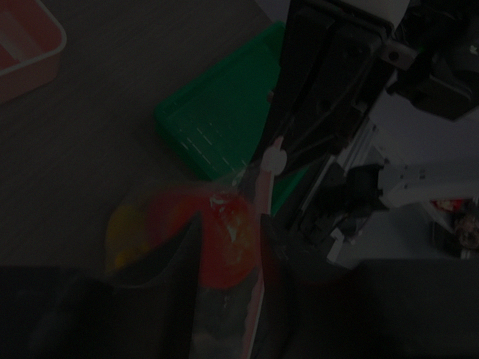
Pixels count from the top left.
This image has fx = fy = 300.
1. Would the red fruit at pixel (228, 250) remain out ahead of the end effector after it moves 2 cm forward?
No
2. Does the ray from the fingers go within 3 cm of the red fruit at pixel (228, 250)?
No
